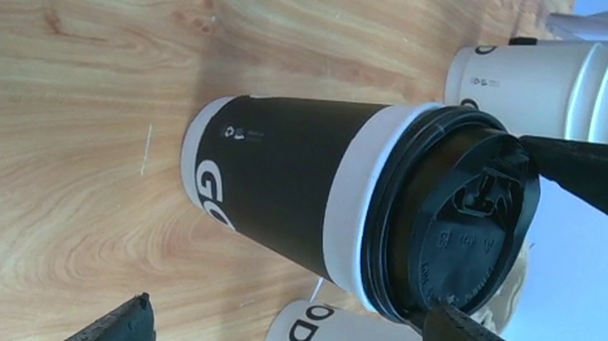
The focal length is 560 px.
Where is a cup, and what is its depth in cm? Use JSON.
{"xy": [385, 191], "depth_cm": 19.7}
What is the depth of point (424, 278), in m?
0.20
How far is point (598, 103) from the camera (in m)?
0.41
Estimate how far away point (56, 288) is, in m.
0.23
